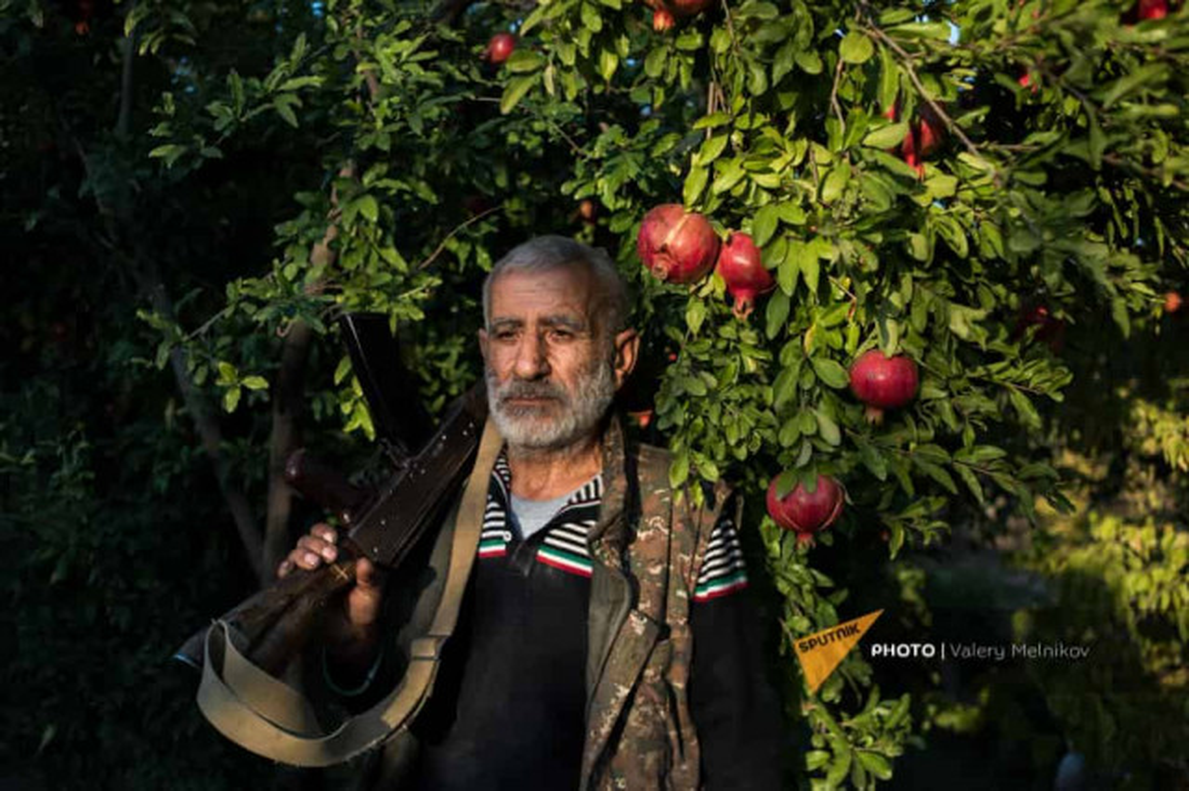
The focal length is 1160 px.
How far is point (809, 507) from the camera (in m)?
2.479
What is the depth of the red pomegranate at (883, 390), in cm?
229.5
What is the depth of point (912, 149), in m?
2.213
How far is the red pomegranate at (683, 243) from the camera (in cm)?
233.5
